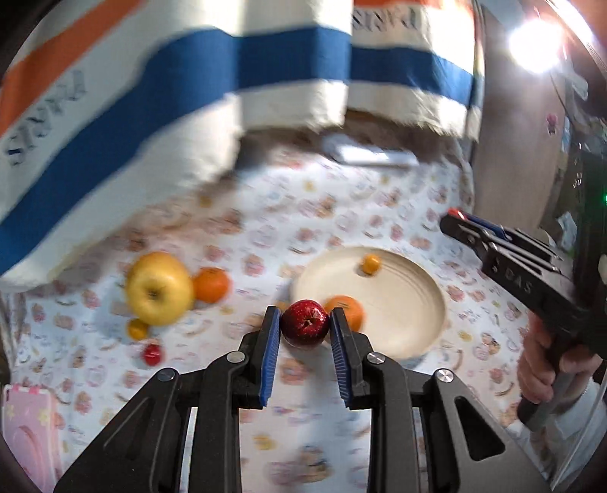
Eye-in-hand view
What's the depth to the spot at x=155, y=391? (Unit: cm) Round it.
5 centimeters.
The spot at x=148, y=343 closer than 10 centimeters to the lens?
No.
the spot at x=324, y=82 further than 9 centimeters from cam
Yes.
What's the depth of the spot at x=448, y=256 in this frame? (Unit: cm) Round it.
About 43 centimeters from the camera.
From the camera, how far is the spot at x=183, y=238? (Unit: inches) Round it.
About 11 inches from the camera.
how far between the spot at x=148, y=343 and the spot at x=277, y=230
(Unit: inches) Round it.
Around 9 inches, point to point.
